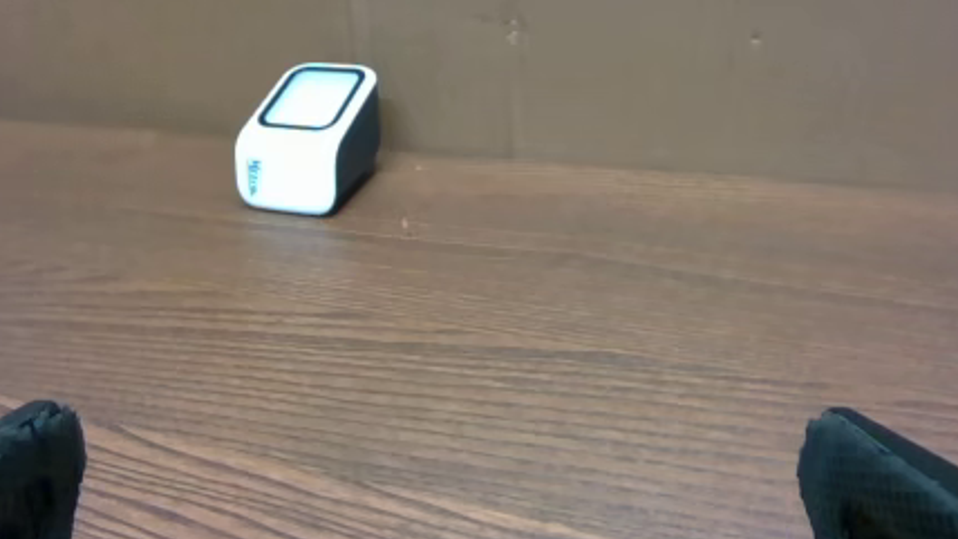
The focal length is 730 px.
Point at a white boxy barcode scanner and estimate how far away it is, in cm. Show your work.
Pixel: (307, 146)
Edges: (238, 138), (379, 138)
Size in the image = 379 − 238 = 141 px
True size ≈ 11.5 cm
Depth = focal length × true size / size in the image = 730 × 11.5 / 141 = 59.5 cm
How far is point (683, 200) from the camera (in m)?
0.569
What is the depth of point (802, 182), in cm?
58.8
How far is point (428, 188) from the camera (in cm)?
61.4
